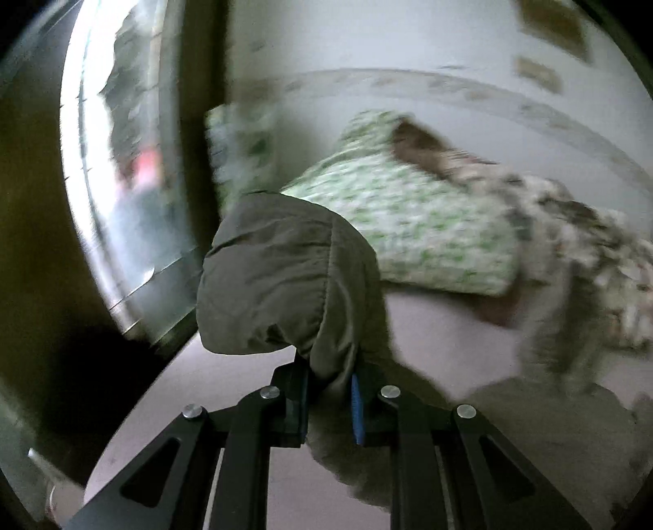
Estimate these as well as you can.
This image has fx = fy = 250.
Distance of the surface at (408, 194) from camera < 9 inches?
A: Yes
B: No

B

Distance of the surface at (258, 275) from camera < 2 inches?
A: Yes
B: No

B

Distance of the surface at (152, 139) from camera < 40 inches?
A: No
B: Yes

B

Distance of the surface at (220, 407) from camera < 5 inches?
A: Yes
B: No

B

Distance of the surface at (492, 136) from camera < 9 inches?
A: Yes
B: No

B

